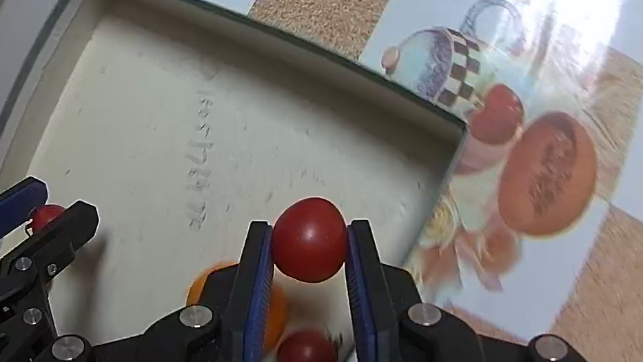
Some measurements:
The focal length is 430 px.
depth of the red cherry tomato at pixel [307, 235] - 11 centimetres.
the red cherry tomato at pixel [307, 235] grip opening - 2 centimetres.
